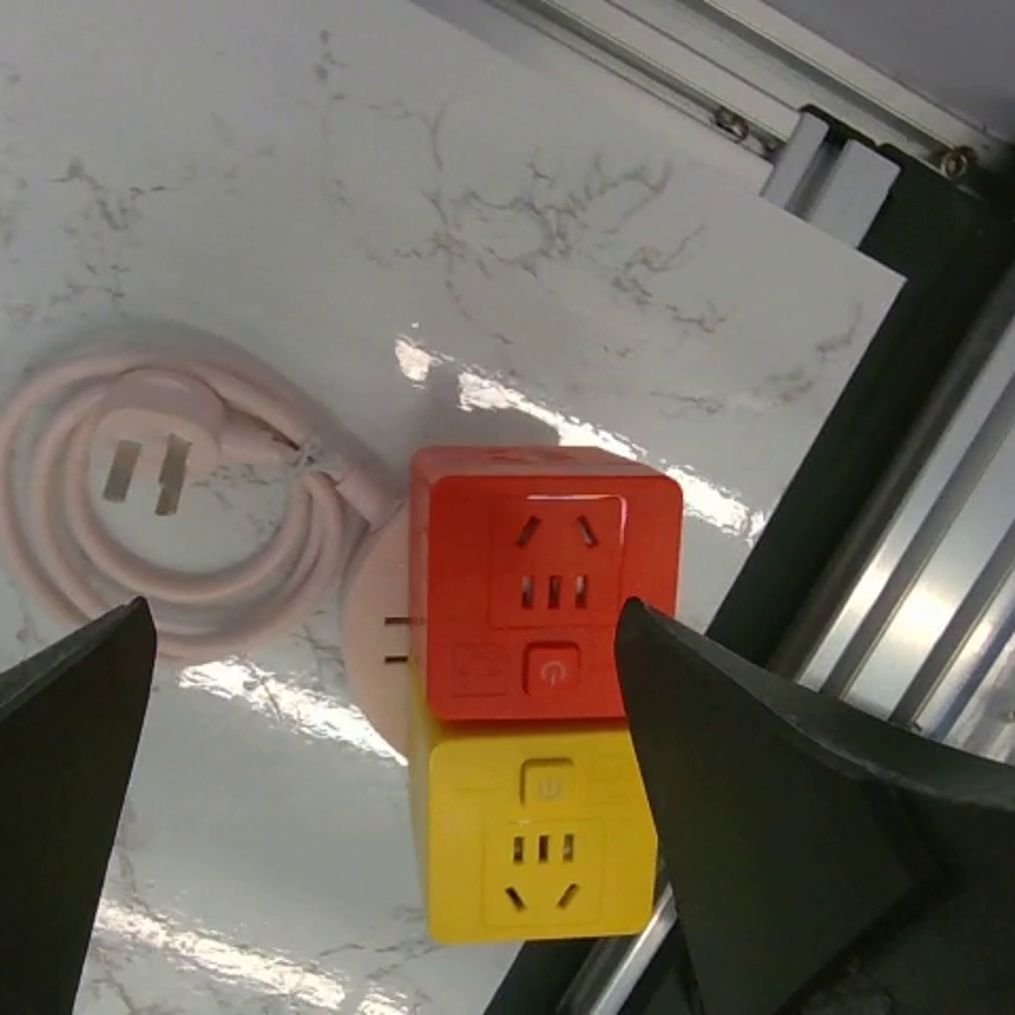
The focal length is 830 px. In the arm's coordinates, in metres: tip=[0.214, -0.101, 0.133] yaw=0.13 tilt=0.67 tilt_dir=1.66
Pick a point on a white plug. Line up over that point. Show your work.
White plug: at (379, 643)
Spot straight below the gripper: (373, 501)
Offset right in the picture ~ 0.001 m
Offset up in the picture ~ -0.043 m
Picture right, in the arm's axes = (cos(yaw), sin(yaw)) = (cos(0.13), sin(0.13)) = (0.992, 0.130)
Picture up, in the arm's axes = (-sin(yaw), cos(yaw)) = (-0.130, 0.992)
Move = offset right * picture right + offset up * picture up = 0.001 * (0.992, 0.130) + (-0.043) * (-0.130, 0.992) = (0.007, -0.043) m
Goal = tip + move = (0.214, -0.101) + (0.007, -0.043) = (0.221, -0.144) m
Length of the move = sqrt(0.007**2 + (-0.043)**2) = 0.044 m
Lined up before the move (within 0.02 m)? 0.044 >= 0.02, so no
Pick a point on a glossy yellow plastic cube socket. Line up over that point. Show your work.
Glossy yellow plastic cube socket: at (533, 825)
Spot straight below the gripper: (373, 501)
Offset right in the picture ~ 0.039 m
Offset up in the picture ~ -0.068 m
Picture right, in the arm's axes = (cos(yaw), sin(yaw)) = (cos(0.13), sin(0.13)) = (0.992, 0.130)
Picture up, in the arm's axes = (-sin(yaw), cos(yaw)) = (-0.130, 0.992)
Move = offset right * picture right + offset up * picture up = 0.039 * (0.992, 0.130) + (-0.068) * (-0.130, 0.992) = (0.048, -0.062) m
Goal = tip + move = (0.214, -0.101) + (0.048, -0.062) = (0.262, -0.163) m
Length of the move = sqrt(0.048**2 + (-0.062)**2) = 0.078 m
Lined up before the move (within 0.02 m)? 0.078 >= 0.02, so no
